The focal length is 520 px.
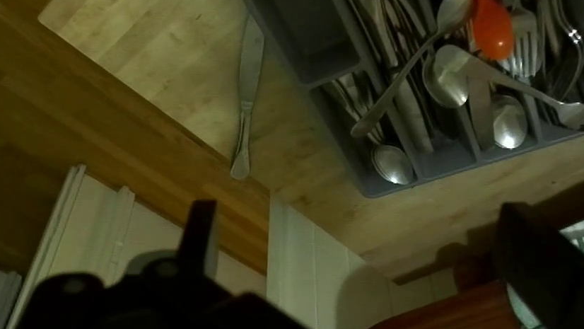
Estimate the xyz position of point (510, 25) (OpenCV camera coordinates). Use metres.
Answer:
(0.188, -0.121, 0.464)

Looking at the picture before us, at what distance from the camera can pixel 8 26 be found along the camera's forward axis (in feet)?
4.935

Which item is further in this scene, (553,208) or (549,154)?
(553,208)

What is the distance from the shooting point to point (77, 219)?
1.833m

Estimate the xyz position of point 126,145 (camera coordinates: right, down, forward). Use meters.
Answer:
(-0.612, -0.070, 1.871)

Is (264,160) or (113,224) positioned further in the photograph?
(113,224)

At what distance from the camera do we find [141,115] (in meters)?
1.770

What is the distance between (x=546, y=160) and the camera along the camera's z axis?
0.647m

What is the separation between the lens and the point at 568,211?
71.8 cm

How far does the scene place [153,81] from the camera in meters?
0.551

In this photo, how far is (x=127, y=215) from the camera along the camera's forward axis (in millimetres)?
2003

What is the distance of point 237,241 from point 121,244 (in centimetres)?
56.2

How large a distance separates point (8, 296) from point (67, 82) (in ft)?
4.505

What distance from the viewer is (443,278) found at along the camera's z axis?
2.713 ft

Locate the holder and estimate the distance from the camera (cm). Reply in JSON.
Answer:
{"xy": [305, 22], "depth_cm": 49.8}

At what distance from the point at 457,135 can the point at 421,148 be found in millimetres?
46

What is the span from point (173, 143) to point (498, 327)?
142.5 centimetres

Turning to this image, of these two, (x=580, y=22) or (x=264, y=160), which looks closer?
(x=580, y=22)
